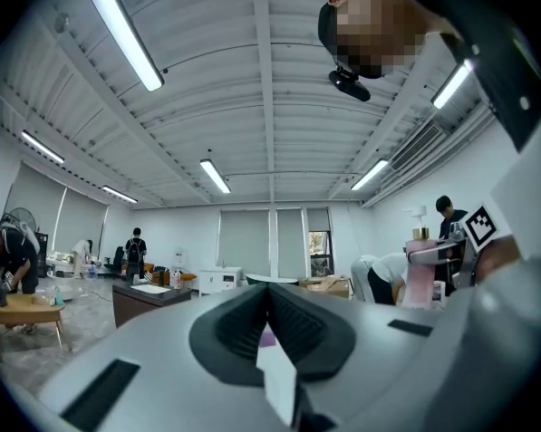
[INFO] lens-to-point at (198, 94) distance: 1.16 m
[INFO] the point at (312, 109) distance from lens: 1.47 m
[INFO] farther target (the point at (188, 129), the point at (184, 203)): The point at (184, 203)
[INFO] est. distance the point at (313, 253) to the point at (184, 203): 4.40 m
[INFO] more remote of the point at (175, 148) and the point at (336, 176): The point at (336, 176)
[INFO] the point at (313, 253) distance from lens: 3.98 m
